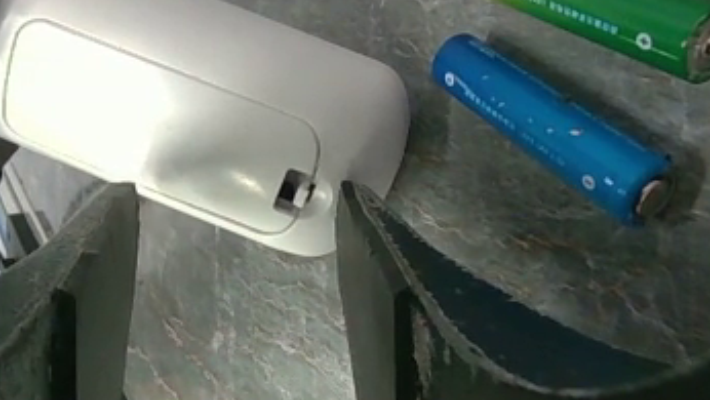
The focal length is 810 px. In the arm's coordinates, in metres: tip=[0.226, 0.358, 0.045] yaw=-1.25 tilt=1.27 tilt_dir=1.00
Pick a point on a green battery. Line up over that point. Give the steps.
Green battery: pixel (680, 31)
Going straight down, the gripper lands at: (234, 201)
Error right in the picture ≈ 0.072 m
Error up in the picture ≈ 0.029 m
Picture right, in the arm's axes = (cos(yaw), sin(yaw)) = (cos(-1.25), sin(-1.25)) = (0.315, -0.949)
Picture up, in the arm's axes = (-sin(yaw), cos(yaw)) = (0.949, 0.315)
Move = error right · picture right + error up · picture up = 0.072 · (0.315, -0.949) + 0.029 · (0.949, 0.315) = (0.050, -0.059) m
Goal = tip + move = (0.226, 0.358) + (0.050, -0.059) = (0.276, 0.299) m
Distance to move = √(0.050² + (-0.059)²) = 0.077 m
Lined up before the move (within 0.02 m)? 0.077 ≥ 0.02, so no
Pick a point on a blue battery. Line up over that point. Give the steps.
Blue battery: pixel (592, 154)
Going straight down, the gripper lands at: (234, 201)
Error right in the picture ≈ 0.059 m
Error up in the picture ≈ 0.012 m
Picture right, in the arm's axes = (cos(yaw), sin(yaw)) = (cos(-1.25), sin(-1.25)) = (0.315, -0.949)
Picture up, in the arm's axes = (-sin(yaw), cos(yaw)) = (0.949, 0.315)
Move = error right · picture right + error up · picture up = 0.059 · (0.315, -0.949) + 0.012 · (0.949, 0.315) = (0.030, -0.052) m
Goal = tip + move = (0.226, 0.358) + (0.030, -0.052) = (0.256, 0.306) m
Distance to move = √(0.030² + (-0.052)²) = 0.060 m
Lined up before the move (within 0.02 m)? 0.060 ≥ 0.02, so no
